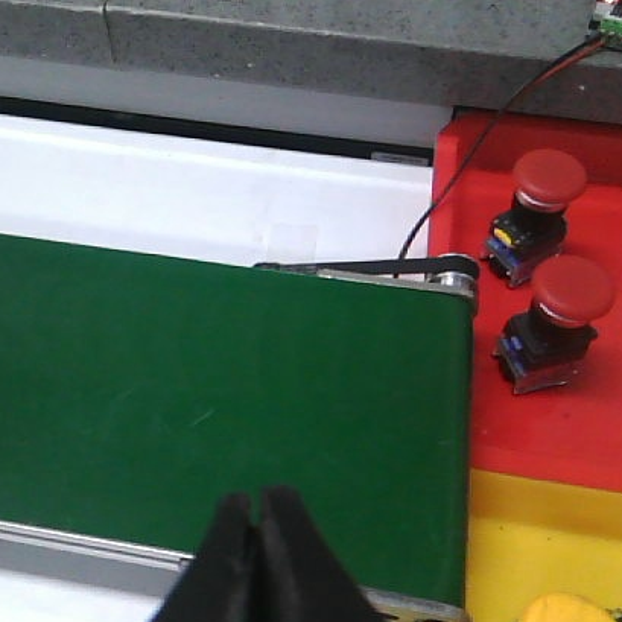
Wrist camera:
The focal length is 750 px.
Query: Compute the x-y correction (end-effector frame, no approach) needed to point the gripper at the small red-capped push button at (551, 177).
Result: 15.3 centimetres right and 1.5 centimetres up
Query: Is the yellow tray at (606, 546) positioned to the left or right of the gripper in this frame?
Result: Right
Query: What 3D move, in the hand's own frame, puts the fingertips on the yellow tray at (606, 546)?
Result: 16.6 centimetres right, 14.6 centimetres down and 20.9 centimetres forward
